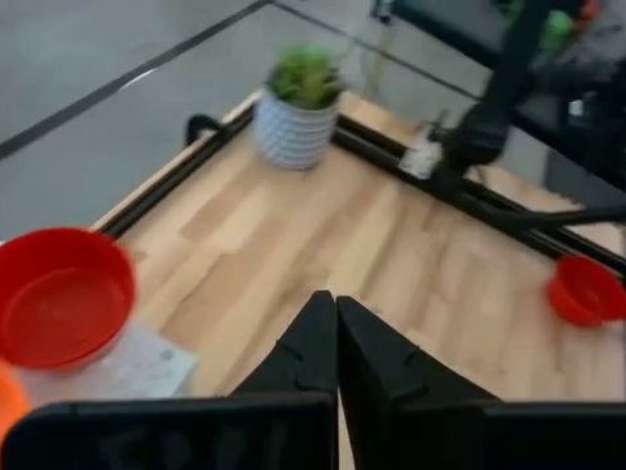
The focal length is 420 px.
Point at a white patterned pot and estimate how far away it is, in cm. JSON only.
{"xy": [292, 129], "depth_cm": 66.2}
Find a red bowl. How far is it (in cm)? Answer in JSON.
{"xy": [50, 289], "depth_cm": 36.2}
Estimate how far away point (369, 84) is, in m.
2.46
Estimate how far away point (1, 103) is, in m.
1.86
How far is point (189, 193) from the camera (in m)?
0.65
